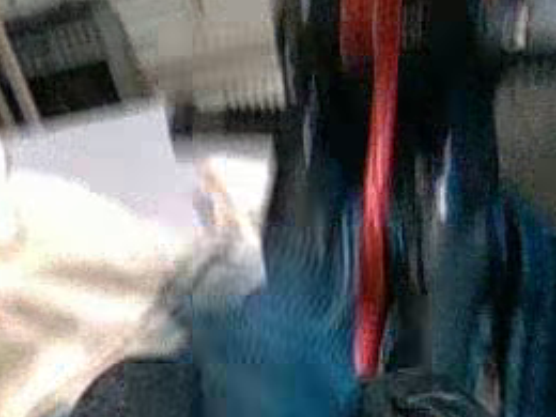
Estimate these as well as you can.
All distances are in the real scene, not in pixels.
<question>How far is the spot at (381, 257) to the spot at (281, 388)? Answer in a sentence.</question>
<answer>The distance of the spot at (381, 257) from the spot at (281, 388) is about 2.2 in.</answer>
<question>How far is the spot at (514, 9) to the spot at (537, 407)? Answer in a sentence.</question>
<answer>The distance of the spot at (514, 9) from the spot at (537, 407) is about 3.6 in.</answer>
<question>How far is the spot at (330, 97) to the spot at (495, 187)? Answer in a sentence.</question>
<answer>The distance of the spot at (330, 97) from the spot at (495, 187) is about 1.4 in.</answer>
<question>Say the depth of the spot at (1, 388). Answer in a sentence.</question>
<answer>The spot at (1, 388) appears at a camera distance of 17.0 in.</answer>
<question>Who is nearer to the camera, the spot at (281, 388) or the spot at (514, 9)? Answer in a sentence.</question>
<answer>Depth-wise, of the spot at (281, 388) and the spot at (514, 9), the nearer is the spot at (281, 388).</answer>
